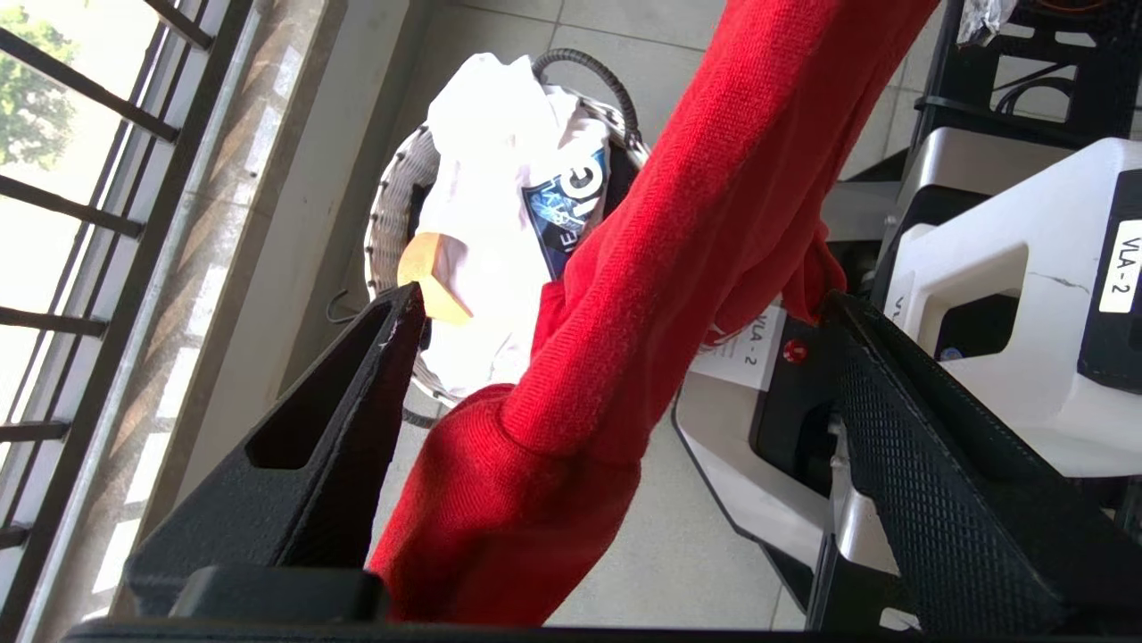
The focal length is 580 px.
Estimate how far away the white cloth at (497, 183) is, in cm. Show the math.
Real size: about 34.4 cm
Edges: (430, 369), (535, 79)
Size in pixels = sqrt((535 - 430)^2 + (369 - 79)^2) = 308 px
Depth = focal length * real size / size in pixels = 580 * 34.4 / 308 = 64.8 cm
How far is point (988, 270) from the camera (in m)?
0.350
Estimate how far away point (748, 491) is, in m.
0.686
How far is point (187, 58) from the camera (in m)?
0.752
